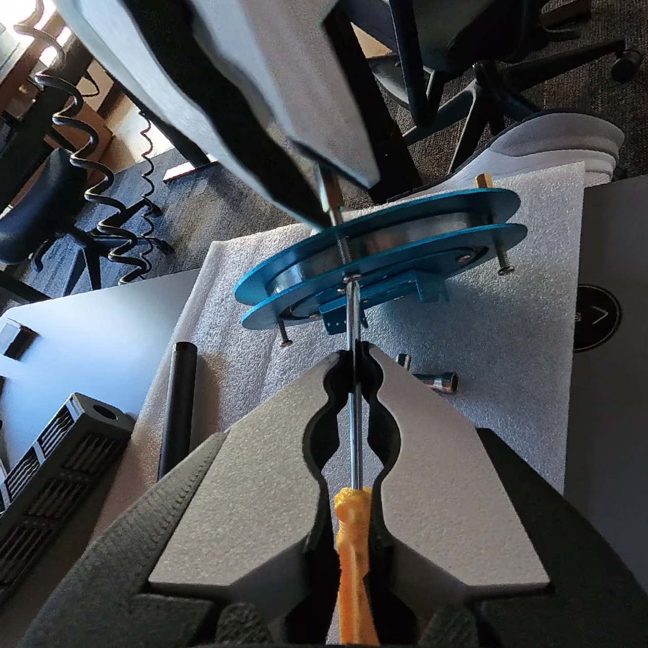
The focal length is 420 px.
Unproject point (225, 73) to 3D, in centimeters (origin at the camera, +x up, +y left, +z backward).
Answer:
(7.5, 2.9, -15.0)

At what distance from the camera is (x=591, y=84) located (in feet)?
3.993

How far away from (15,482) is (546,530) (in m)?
0.339

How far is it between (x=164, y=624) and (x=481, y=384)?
162 millimetres

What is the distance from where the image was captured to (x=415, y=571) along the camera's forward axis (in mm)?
61

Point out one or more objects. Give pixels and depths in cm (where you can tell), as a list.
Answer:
- blue disc assembly (377, 260): 12.8 cm
- white foam sheet (516, 324): 19.2 cm
- orange-handled screwdriver (353, 538): 13.3 cm
- small socket-head screw (438, 382)
- black rod (179, 409): 27.5 cm
- black bit case (23, 505): 27.9 cm

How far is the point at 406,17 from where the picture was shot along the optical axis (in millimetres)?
778

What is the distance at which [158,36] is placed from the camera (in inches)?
5.68

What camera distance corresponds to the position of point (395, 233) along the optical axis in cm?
13.1

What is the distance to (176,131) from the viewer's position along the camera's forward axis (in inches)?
84.40

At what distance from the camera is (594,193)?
20.8cm

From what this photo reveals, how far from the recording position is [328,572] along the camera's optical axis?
171mm

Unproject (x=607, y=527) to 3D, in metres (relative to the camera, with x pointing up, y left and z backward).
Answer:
(-0.074, -0.104, -0.131)
